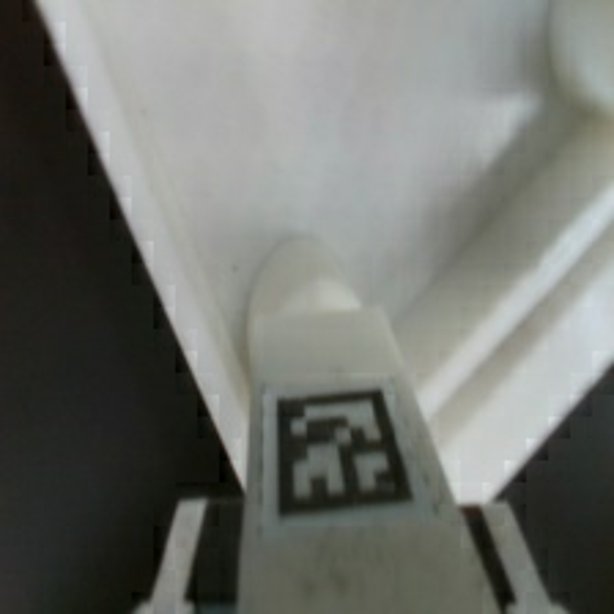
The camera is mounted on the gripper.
the surface at (300, 47) distance from lens	13 centimetres.
the surface at (152, 574) distance from lens	14 centimetres.
the surface at (61, 179) distance from lens	12 centimetres.
